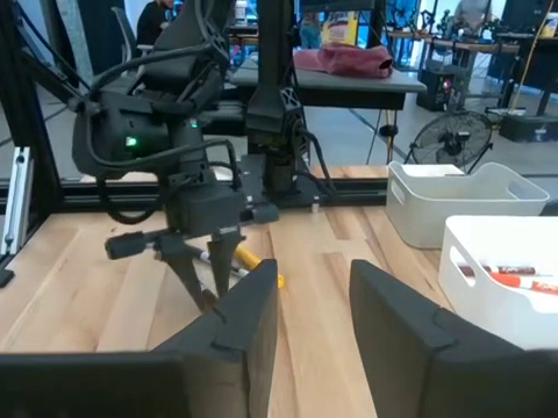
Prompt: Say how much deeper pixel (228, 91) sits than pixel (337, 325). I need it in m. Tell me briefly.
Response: Around 0.571m deeper.

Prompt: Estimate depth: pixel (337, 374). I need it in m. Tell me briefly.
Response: Somewhere near 0.342m.

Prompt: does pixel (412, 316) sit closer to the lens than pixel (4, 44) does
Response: yep

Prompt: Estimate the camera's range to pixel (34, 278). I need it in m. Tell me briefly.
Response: Depth: 0.446m.

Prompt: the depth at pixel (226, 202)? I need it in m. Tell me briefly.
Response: Looks like 0.345m.

